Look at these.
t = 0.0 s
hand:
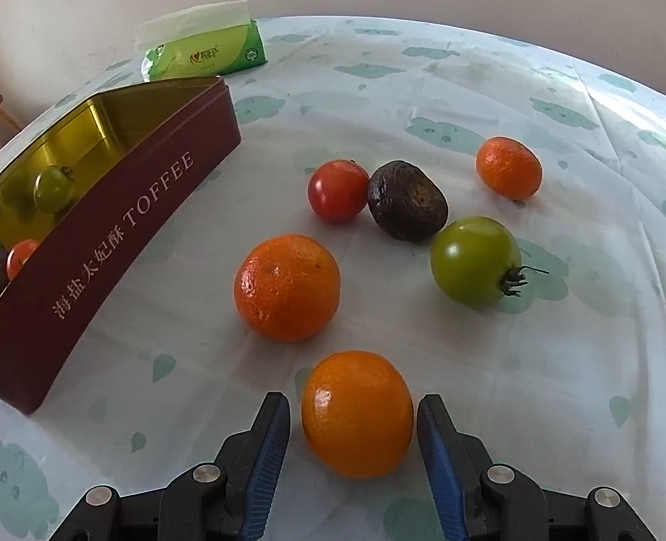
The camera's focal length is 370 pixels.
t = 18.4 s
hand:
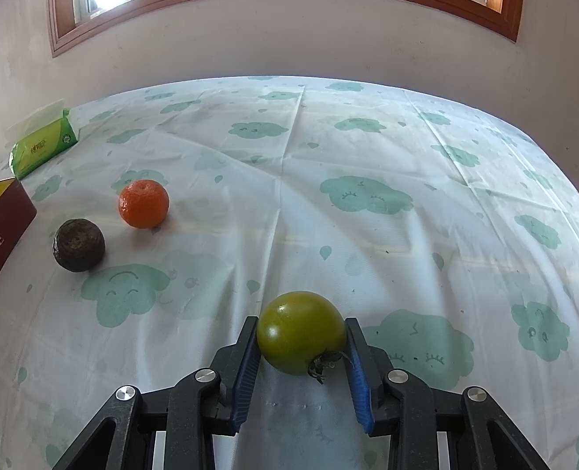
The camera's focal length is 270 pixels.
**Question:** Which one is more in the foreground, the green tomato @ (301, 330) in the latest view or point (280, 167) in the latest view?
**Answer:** the green tomato @ (301, 330) in the latest view

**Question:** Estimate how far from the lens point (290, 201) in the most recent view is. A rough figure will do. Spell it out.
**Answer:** nineteen centimetres

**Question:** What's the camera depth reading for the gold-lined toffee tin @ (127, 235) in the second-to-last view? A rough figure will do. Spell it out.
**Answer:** eighteen centimetres

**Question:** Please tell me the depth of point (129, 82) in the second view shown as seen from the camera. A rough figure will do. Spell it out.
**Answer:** sixty-eight centimetres

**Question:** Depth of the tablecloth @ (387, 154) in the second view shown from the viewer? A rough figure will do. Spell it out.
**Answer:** twenty-five centimetres

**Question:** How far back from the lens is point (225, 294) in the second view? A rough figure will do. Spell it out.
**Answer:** fourteen centimetres

